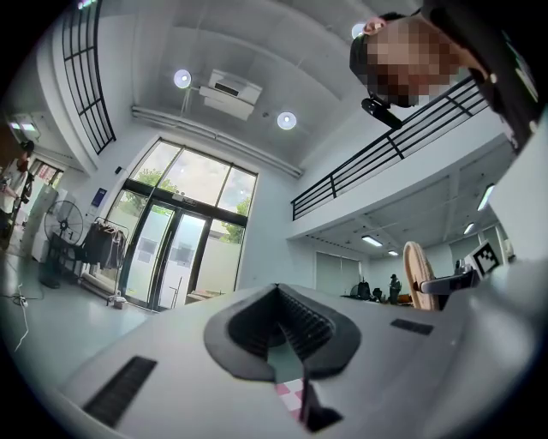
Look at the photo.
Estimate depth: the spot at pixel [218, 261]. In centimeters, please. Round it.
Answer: 287 cm
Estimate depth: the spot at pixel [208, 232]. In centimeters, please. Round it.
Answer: 296 cm
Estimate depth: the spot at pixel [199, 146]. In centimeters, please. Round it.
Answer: 334 cm
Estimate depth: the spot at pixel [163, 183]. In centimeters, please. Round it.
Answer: 272 cm
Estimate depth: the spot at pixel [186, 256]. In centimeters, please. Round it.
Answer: 254 cm
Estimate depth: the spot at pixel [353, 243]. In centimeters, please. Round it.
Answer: 425 cm
